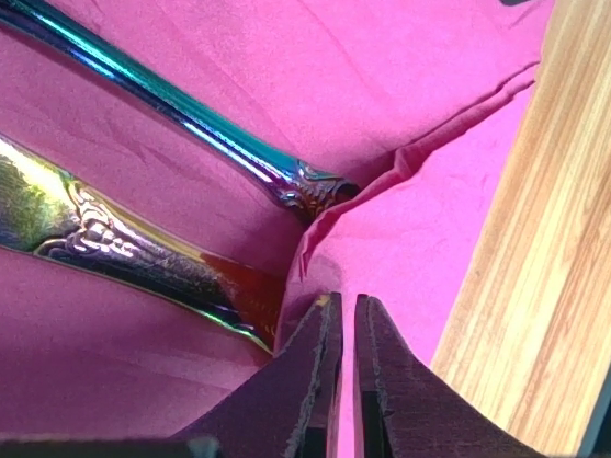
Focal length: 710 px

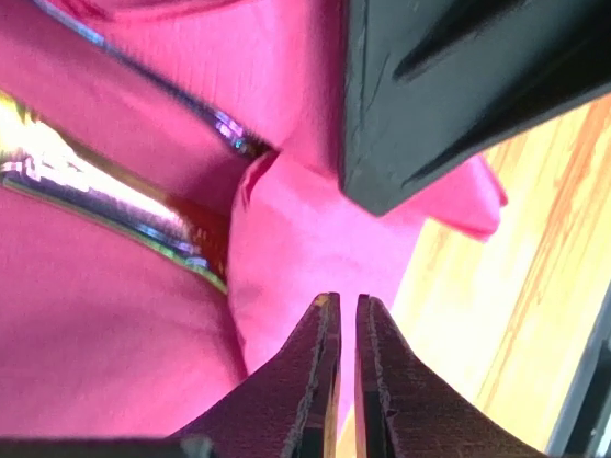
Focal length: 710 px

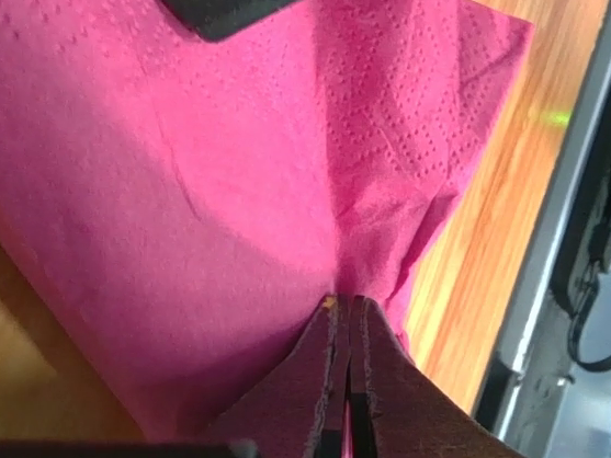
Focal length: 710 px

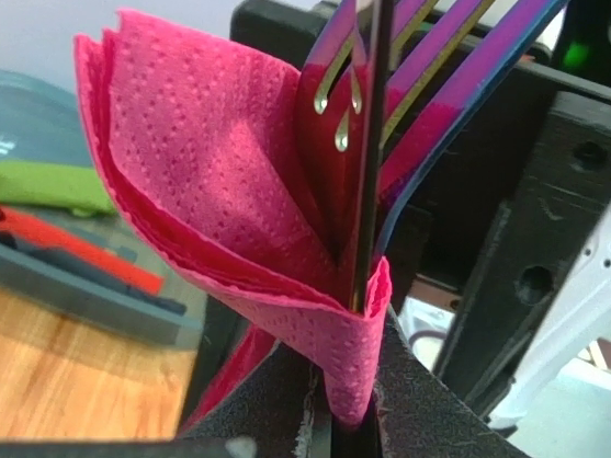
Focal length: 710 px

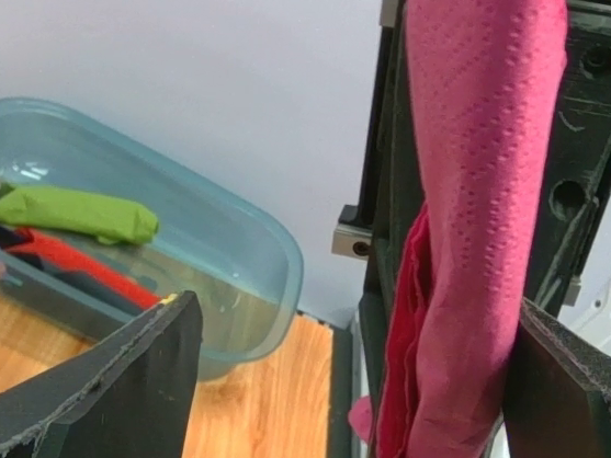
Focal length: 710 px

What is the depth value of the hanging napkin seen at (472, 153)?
4.3 in
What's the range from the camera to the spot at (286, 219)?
33.6 in
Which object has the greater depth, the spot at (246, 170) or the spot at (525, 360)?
The spot at (246, 170)
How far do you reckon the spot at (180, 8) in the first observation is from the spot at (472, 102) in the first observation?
3.6 in
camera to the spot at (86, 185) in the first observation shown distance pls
4.7 in
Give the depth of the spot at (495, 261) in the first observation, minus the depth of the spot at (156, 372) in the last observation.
4.0 in
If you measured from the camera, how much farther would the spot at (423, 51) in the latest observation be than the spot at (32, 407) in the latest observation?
1.0 in
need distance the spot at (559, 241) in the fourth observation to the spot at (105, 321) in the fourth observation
21.4 in
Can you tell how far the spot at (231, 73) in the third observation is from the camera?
4.0 in
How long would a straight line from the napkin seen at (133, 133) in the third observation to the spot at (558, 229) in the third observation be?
11.4 in
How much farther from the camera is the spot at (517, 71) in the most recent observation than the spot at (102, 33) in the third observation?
0.8 in
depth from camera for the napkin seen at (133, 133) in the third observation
3.5 in
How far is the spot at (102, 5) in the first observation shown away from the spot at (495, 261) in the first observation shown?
5.7 in
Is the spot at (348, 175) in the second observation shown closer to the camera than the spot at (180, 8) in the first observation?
No
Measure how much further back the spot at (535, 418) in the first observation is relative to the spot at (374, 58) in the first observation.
3.9 in
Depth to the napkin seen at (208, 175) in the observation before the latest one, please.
3.9 in
